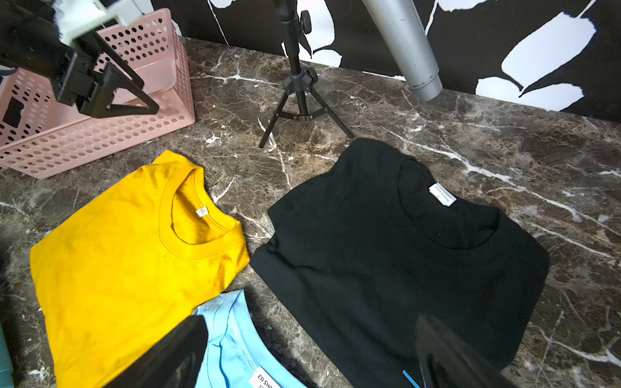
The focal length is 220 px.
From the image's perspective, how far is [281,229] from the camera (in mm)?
305

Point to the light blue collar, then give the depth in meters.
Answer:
(232,349), 0.242 meters

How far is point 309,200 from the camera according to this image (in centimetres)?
31.8

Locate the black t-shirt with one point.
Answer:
(386,256)

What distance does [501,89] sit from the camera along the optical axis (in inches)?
14.08

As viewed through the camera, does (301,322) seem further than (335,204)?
No

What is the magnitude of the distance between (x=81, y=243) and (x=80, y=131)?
17.2cm

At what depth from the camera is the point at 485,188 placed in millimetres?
309

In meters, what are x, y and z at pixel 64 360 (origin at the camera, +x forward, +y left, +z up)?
(0.270, 0.302, -0.187)

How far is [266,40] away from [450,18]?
0.364m

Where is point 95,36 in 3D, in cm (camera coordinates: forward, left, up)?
(25.3, 24.7, 17.7)

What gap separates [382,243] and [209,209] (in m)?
0.259

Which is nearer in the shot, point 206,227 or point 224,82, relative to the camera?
point 206,227

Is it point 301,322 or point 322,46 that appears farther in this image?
point 322,46

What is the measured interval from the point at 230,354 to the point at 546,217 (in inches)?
16.65

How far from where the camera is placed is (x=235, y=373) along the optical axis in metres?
0.232

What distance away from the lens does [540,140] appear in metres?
0.328

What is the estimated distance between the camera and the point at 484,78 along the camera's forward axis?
0.358 m

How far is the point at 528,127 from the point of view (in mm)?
339
